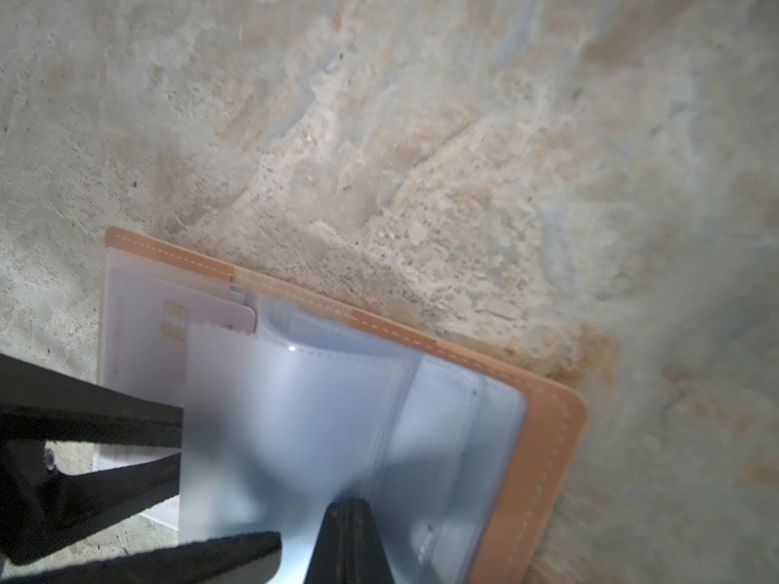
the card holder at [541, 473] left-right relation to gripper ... right
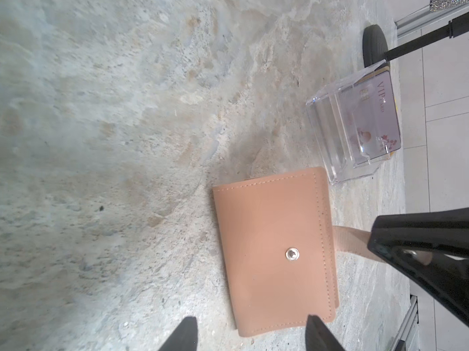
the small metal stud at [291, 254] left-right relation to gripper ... right
